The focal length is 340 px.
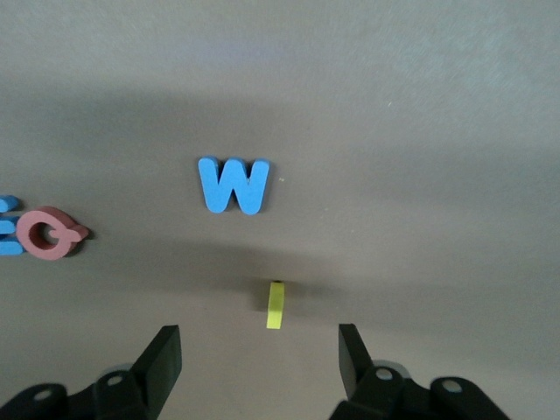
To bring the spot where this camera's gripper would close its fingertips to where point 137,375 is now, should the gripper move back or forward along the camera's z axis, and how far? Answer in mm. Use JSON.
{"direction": "back", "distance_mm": 49}

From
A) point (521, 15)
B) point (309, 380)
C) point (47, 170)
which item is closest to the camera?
point (521, 15)

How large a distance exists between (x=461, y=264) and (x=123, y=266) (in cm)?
21.4

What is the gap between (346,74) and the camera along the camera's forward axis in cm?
17.5

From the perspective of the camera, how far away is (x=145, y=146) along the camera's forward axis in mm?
190

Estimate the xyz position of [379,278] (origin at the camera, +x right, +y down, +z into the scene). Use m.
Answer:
(0.062, 0.043, 0.215)

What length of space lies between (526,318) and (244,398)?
20.6 centimetres

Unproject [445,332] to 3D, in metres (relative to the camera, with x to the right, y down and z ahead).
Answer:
(0.111, 0.083, 0.229)

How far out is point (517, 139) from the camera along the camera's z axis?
0.602 feet

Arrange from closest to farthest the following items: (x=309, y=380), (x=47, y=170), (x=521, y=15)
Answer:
(x=521, y=15) < (x=47, y=170) < (x=309, y=380)

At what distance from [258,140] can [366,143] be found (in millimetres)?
59

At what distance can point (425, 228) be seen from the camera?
20.3cm

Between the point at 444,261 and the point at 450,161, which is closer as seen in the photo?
the point at 450,161

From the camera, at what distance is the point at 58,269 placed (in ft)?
0.719

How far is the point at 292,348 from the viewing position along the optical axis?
236 mm

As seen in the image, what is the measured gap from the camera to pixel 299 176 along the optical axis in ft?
0.635

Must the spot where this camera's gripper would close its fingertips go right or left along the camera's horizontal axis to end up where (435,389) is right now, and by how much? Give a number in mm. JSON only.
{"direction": "right", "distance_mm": 57}

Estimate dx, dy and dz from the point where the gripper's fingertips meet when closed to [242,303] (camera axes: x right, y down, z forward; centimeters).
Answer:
(-1.5, 0.1, 6.1)

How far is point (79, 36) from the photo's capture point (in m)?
0.171

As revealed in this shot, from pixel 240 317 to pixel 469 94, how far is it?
19.1cm

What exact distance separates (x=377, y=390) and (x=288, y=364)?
0.153 metres

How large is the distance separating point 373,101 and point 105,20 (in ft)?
0.467

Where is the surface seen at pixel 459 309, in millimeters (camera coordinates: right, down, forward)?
(117, 65, 222)

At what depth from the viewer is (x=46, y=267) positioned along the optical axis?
0.219 m

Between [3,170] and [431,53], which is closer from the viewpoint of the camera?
[431,53]

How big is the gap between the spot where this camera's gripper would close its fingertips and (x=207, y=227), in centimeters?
7.4

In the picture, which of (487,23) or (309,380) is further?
(309,380)
